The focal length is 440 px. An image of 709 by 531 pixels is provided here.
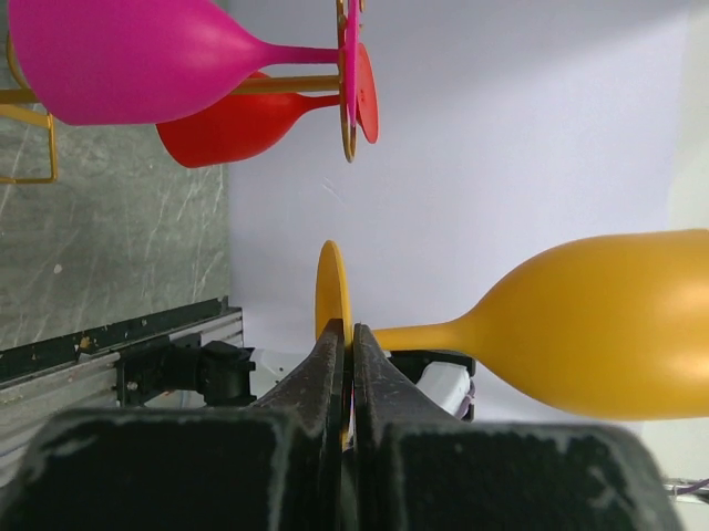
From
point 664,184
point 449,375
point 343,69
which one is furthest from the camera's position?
point 664,184

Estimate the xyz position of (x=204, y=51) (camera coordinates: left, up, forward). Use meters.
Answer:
(0.078, 0.113, 0.224)

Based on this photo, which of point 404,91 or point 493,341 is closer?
point 493,341

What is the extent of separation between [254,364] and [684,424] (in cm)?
87.1

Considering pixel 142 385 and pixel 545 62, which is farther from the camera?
pixel 545 62

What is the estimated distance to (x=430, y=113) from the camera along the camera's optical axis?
84.4 cm

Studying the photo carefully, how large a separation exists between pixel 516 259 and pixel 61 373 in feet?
2.462

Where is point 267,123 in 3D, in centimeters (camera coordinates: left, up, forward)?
(7.0, 11.8, 35.1)

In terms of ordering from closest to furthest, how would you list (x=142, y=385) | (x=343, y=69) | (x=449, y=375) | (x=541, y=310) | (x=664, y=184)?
(x=541, y=310) → (x=343, y=69) → (x=449, y=375) → (x=142, y=385) → (x=664, y=184)

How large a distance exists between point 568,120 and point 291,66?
55.2cm

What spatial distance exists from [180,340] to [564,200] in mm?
734

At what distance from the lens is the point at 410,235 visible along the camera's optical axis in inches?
34.08

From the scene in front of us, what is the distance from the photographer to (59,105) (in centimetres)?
23.0

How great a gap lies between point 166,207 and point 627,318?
63.8 cm

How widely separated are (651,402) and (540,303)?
5.1 cm

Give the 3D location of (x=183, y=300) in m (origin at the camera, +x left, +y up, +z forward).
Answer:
(0.277, -0.052, 0.704)

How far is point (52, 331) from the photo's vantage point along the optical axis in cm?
44.7

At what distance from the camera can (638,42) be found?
786mm

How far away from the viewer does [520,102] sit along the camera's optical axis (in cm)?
82.1

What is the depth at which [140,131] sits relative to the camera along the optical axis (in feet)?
1.926

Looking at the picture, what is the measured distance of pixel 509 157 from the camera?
83.0cm

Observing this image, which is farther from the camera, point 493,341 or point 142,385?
point 142,385

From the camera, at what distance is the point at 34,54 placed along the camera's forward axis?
0.696 ft
